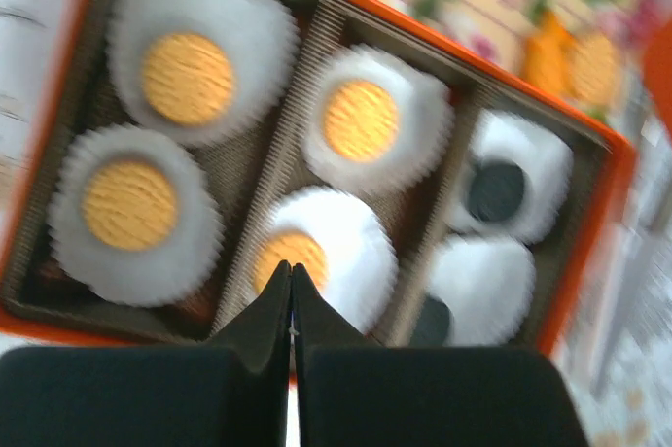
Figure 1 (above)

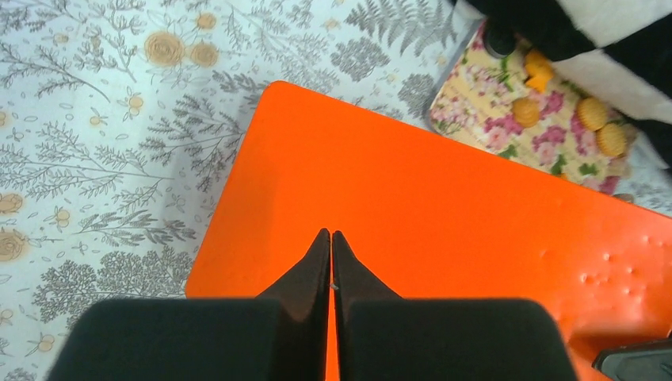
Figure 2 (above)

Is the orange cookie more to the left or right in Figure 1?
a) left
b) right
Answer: a
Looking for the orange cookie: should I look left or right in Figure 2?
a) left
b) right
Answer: b
